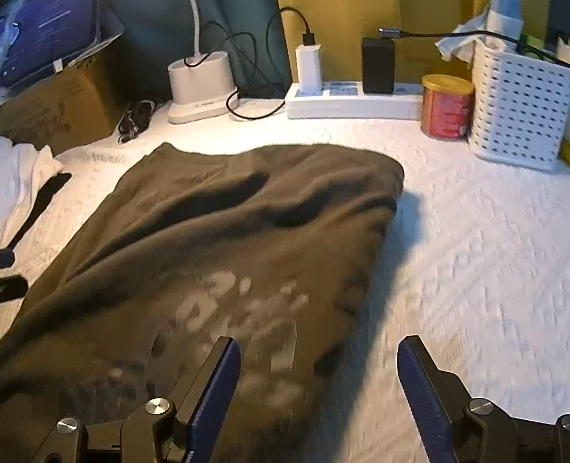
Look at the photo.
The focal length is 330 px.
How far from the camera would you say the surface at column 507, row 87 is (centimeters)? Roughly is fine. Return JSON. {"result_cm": 22}
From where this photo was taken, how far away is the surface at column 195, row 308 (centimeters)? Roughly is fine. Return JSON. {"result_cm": 18}
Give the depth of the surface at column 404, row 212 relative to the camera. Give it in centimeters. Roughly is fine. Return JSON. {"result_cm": 24}
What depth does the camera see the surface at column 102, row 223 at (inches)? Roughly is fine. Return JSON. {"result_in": 10}
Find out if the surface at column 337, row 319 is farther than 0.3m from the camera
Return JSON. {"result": false}
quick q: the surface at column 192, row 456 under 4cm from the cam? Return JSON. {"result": false}
